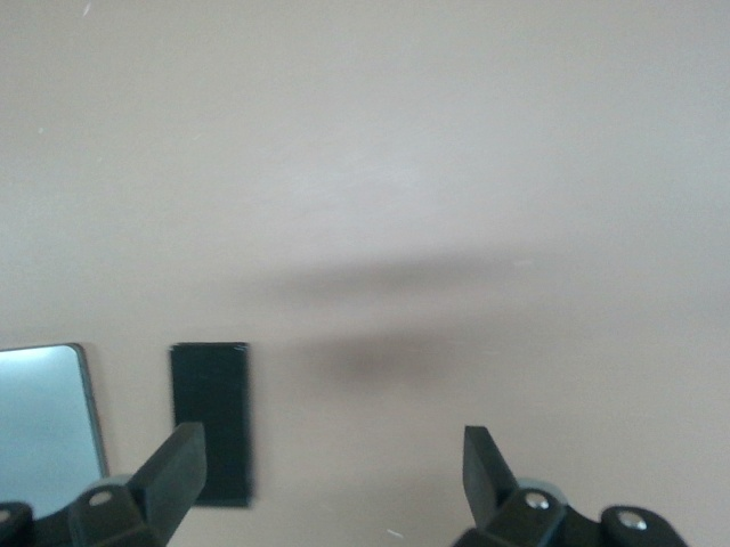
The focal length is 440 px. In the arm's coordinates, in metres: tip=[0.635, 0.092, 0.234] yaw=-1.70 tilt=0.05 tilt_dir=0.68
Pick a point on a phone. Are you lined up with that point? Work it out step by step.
Phone: at (46, 427)
Where the gripper would land: (361, 320)
Gap right in the image ~ -0.294 m
Gap up in the image ~ -0.099 m
Image right, in the arm's axes = (cos(yaw), sin(yaw)) = (cos(-1.70), sin(-1.70)) = (-0.129, -0.992)
Image up, in the arm's axes = (-sin(yaw), cos(yaw)) = (0.992, -0.129)
Move = gap right * image right + gap up * image up = -0.294 * (-0.129, -0.992) + (-0.099) * (0.992, -0.129) = (-0.060, 0.304) m
Goal = tip + move = (0.635, 0.092) + (-0.060, 0.304) = (0.575, 0.396) m
Distance to move = sqrt((-0.060)**2 + 0.304**2) = 0.310 m
Lined up (within 0.02 m)? 0.310 >= 0.02, so no
